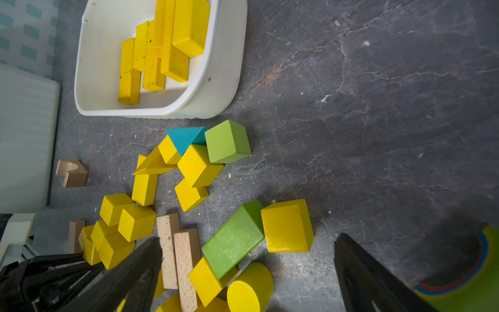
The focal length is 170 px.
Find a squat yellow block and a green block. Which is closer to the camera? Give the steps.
Squat yellow block: at (200, 171), depth ≈ 16.8 cm
Green block: at (240, 234), depth ≈ 14.3 cm
Compare the depths: 14.3 < 16.8
Answer: green block
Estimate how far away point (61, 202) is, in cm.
40.1
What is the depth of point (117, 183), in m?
0.294
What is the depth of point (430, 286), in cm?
10.6
